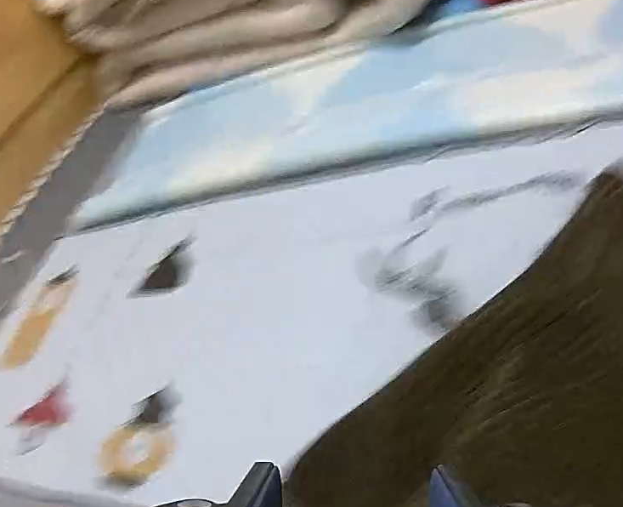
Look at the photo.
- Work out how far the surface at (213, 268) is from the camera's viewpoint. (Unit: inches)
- Roughly 21.1in from the viewpoint.
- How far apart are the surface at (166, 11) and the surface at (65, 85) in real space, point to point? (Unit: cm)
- Estimated: 23.2cm.
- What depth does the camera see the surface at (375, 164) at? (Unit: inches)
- Estimated at 21.4in.
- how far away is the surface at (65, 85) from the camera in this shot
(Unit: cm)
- I'd estimate 96.2cm.
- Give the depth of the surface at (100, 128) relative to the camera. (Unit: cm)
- That's 95.1cm.
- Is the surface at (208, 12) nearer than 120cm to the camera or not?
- Yes.
